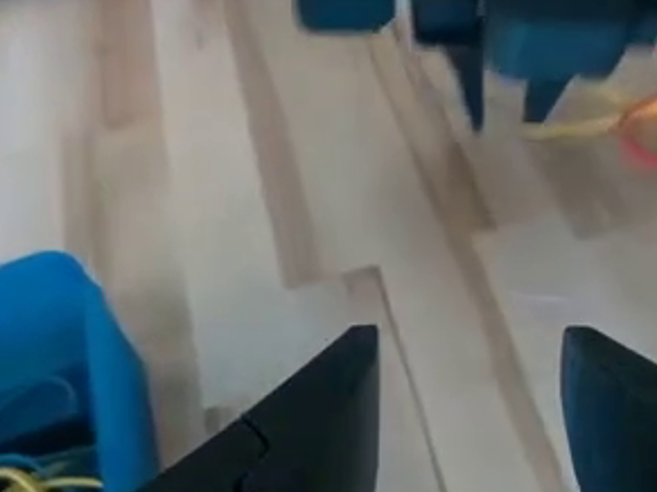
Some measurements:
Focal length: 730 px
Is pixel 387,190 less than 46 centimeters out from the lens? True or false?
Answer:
True
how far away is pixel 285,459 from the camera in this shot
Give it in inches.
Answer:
2.6 inches
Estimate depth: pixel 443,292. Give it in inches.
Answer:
12.5 inches
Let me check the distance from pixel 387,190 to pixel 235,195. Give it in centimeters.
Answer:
7.5 centimeters
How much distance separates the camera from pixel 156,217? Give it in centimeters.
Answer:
37.0 centimeters
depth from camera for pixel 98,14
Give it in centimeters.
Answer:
46.3 centimeters
